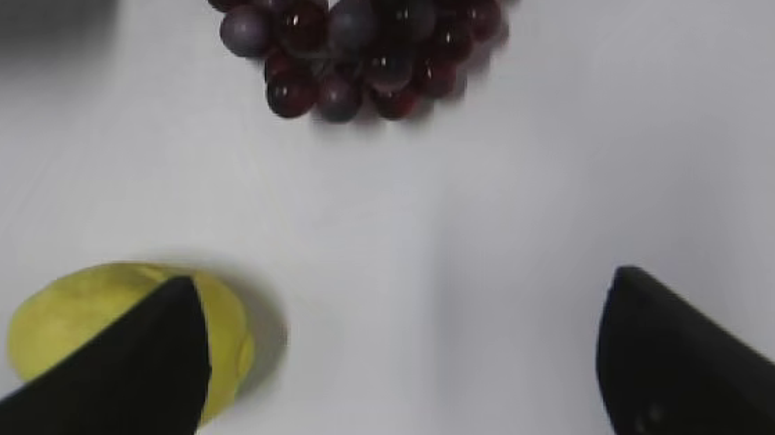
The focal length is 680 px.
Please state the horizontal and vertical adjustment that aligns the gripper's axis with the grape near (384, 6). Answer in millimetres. Go 5 mm left and 31 mm up.
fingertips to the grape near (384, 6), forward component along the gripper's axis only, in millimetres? 153 mm in the pointing direction.
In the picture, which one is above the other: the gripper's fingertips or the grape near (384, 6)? The grape near (384, 6) appears above the gripper's fingertips in the picture.
